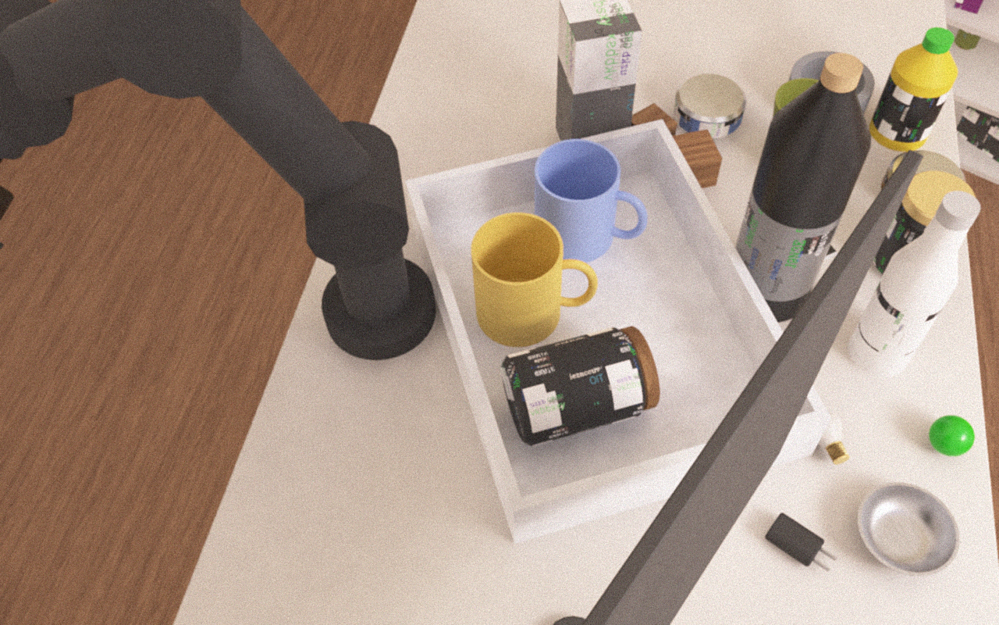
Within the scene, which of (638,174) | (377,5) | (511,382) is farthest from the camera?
(377,5)

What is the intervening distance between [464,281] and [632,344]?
232 mm

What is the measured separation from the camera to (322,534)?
2.895 ft

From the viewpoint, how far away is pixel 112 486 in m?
1.90

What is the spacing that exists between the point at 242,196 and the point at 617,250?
1497 millimetres

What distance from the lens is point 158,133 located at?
246.1cm

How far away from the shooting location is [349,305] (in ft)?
3.16

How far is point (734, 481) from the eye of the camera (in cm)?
53.0

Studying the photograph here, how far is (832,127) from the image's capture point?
793 mm

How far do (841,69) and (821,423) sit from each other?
1.017ft

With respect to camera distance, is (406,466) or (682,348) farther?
(682,348)

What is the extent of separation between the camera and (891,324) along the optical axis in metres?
0.89

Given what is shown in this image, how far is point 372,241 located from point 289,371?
0.21 m

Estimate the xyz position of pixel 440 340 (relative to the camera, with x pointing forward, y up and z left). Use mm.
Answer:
(1001, -29, 62)

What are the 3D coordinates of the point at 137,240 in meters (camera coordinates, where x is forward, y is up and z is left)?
(2.258, 0.172, 0.863)

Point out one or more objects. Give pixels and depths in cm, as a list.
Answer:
- ball [951, 435]: 88.2 cm
- can [709, 105]: 114.0 cm

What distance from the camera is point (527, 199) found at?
1099mm

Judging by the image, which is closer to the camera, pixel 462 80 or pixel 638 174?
pixel 638 174
